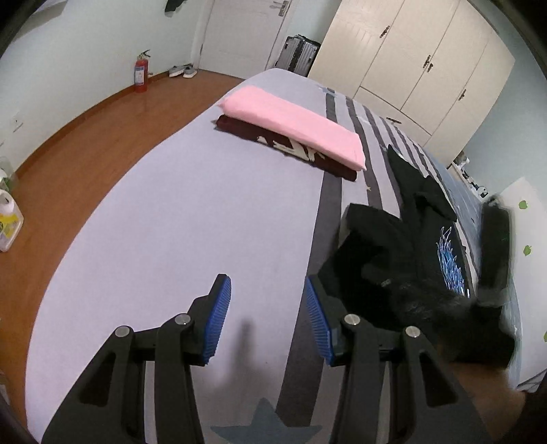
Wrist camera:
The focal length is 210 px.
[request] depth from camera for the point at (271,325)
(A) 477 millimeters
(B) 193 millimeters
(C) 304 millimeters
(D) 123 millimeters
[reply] (B)
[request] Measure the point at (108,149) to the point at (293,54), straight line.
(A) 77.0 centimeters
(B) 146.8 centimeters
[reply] (B)
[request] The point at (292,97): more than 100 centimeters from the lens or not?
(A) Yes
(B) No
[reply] (B)
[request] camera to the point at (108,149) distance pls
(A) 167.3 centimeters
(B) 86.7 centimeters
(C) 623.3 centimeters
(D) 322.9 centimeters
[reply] (B)
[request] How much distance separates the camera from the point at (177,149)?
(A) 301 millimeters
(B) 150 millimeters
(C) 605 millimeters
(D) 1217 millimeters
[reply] (A)
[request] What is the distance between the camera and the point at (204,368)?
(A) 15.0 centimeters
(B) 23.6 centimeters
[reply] (A)
